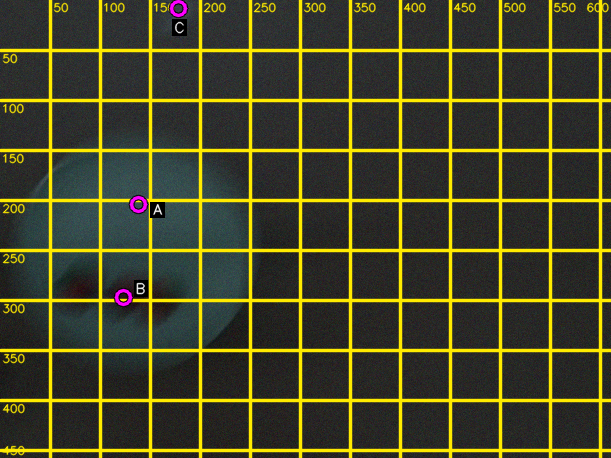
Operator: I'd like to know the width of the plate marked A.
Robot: ~7.8in
